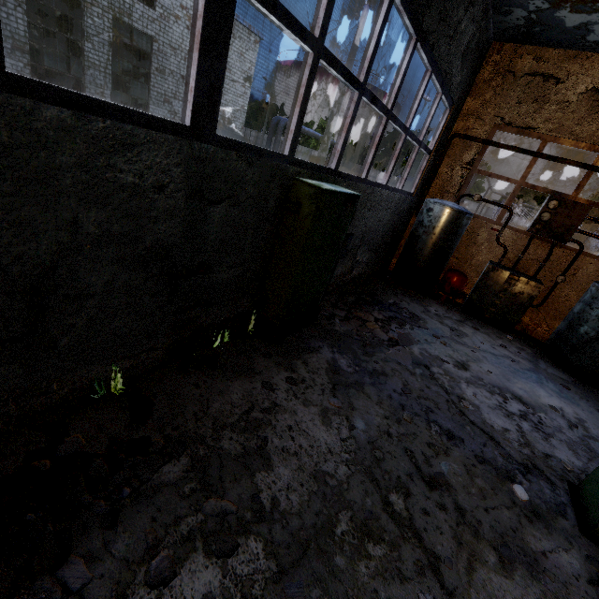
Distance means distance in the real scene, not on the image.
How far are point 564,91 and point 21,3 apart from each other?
25952mm

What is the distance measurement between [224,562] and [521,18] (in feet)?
36.7

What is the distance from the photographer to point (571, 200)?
25.3ft

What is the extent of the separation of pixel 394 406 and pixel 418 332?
2996mm

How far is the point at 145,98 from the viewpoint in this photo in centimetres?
2495

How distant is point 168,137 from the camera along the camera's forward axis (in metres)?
2.44

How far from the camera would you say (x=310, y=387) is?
421 cm

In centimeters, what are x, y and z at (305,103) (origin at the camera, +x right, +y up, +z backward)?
(7, 234, -358)

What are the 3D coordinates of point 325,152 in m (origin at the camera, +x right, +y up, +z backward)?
(1.20, 6.85, -13.91)

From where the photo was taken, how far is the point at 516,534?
3146 mm

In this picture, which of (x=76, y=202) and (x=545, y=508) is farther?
(x=545, y=508)

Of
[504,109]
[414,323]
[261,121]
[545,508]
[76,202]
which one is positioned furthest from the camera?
[261,121]

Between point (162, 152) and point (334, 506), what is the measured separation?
3.52 meters

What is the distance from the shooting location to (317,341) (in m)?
5.32

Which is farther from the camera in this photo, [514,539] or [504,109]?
[504,109]

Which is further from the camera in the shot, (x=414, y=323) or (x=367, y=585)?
(x=414, y=323)

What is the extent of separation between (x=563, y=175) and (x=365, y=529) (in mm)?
107874

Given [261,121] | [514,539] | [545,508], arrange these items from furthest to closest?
[261,121]
[545,508]
[514,539]

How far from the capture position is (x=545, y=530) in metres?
3.30

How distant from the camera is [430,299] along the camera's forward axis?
933 cm

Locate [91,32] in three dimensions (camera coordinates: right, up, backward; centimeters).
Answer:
(-1324, 1699, -1905)

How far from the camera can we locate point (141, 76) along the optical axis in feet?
80.7

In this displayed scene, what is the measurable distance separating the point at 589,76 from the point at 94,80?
86.5ft
